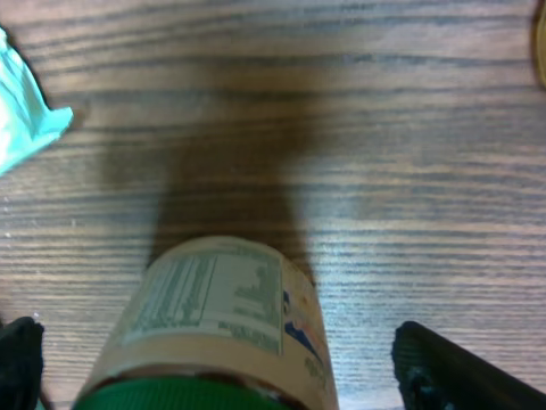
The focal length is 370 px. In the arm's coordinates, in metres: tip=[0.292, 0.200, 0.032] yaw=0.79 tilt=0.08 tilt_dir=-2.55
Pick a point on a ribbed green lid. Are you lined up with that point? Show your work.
Ribbed green lid: pixel (158, 393)
Spot straight below the gripper: (237, 256)
Gap right in the image ≈ -0.011 m
Gap up in the image ≈ 0.012 m (as if seen from straight overhead; perspective puts the point's pixel below the landing spot)
Image right, in the arm's axes = (cos(yaw), sin(yaw)) = (cos(0.79), sin(0.79)) = (0.704, 0.710)
Image up, in the arm's axes = (-sin(yaw), cos(yaw)) = (-0.710, 0.704)
Move = gap right · image right + gap up · image up = -0.011 · (0.704, 0.710) + 0.012 · (-0.710, 0.704) = (-0.016, 0.001) m
New position = tip + move = (0.292, 0.200) + (-0.016, 0.001) = (0.276, 0.201) m
Length of the move = √((-0.016)² + 0.001²) = 0.016 m
Lined up (within 0.02 m)? 0.016 < 0.02, so yes
